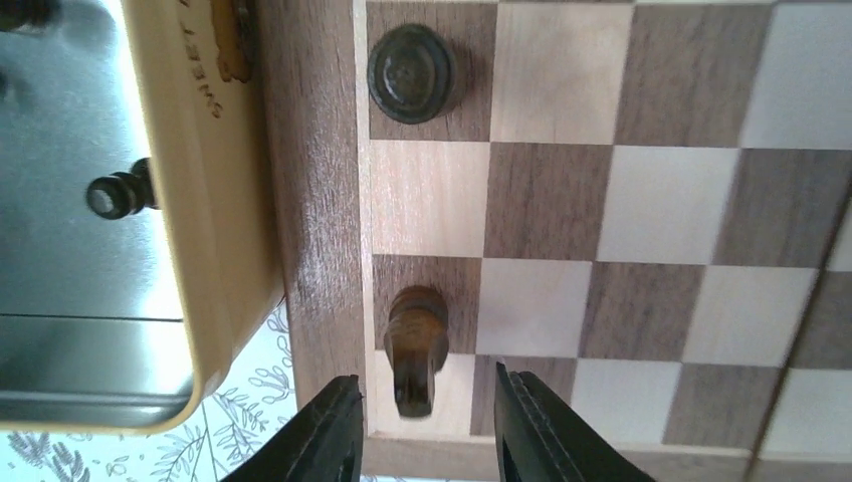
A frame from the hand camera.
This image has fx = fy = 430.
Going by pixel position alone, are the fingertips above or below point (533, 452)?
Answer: In the picture, the fingertips are above point (533, 452).
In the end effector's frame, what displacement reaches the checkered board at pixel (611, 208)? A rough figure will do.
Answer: 4 cm right, 3 cm up and 3 cm forward to get there.
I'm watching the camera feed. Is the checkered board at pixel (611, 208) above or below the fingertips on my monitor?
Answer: In the image, the checkered board at pixel (611, 208) is above the fingertips.
